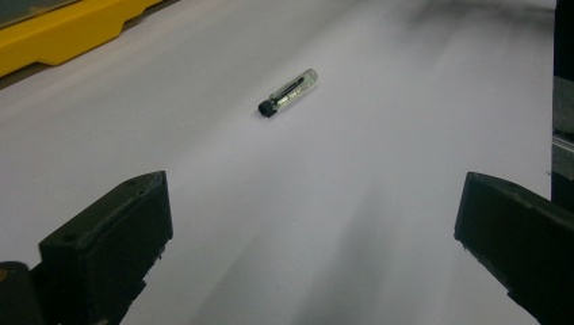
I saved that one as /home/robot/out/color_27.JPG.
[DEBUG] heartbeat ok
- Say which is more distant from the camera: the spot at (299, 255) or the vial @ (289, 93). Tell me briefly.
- It would be the vial @ (289, 93).
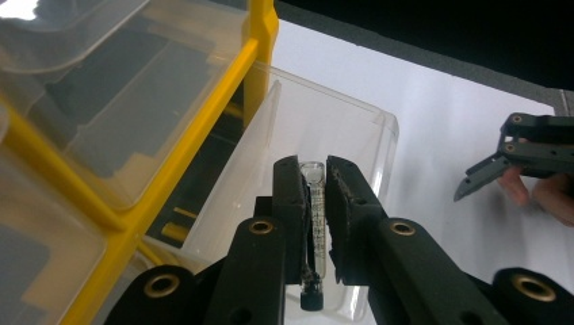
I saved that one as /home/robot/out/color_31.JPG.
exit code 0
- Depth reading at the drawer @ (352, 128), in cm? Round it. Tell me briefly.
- 19 cm or so.
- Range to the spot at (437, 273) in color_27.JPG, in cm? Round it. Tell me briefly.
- Somewhere near 14 cm.
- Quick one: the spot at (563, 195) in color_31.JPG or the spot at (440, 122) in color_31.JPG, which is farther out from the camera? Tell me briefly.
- The spot at (440, 122) in color_31.JPG is the farther one.
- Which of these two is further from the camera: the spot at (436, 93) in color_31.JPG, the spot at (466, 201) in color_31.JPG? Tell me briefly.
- Looks like the spot at (436, 93) in color_31.JPG.
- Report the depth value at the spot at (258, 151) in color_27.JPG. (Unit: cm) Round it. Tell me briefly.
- 17 cm from the camera.
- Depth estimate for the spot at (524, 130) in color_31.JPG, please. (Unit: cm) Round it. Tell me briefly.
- Maybe 20 cm.
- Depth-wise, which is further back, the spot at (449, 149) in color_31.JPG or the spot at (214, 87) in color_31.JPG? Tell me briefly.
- The spot at (449, 149) in color_31.JPG, it's more distant.
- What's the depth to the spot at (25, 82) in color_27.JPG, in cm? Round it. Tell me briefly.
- Its depth is about 18 cm.
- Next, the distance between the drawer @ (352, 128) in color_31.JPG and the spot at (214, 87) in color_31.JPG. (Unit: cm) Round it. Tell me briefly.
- 9 cm
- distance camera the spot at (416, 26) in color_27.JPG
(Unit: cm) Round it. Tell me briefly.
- The camera is 28 cm from the spot at (416, 26) in color_27.JPG.
